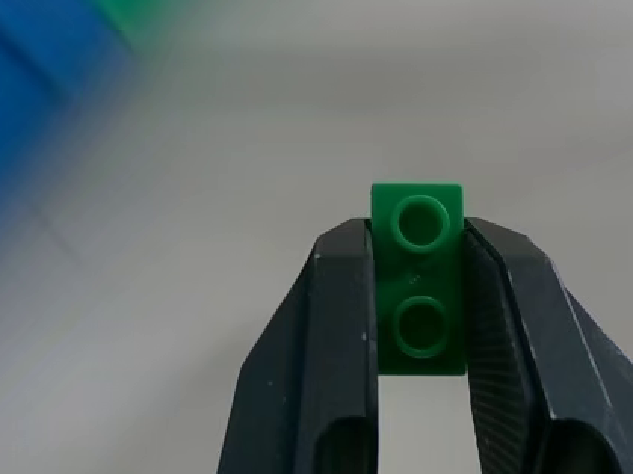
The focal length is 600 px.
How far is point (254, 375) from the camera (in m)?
0.065
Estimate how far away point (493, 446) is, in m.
0.071
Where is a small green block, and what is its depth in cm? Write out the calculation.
Location: (419, 280)
Endpoints: (416, 184), (420, 375)
Apparent size = √((420 − 416)² + (375 − 184)²) = 191 px
Physical size ≈ 2.9 cm
Depth = focal length × physical size / apparent size = 600 × 2.9 / 191 = 9.1 cm
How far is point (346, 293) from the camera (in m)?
0.071
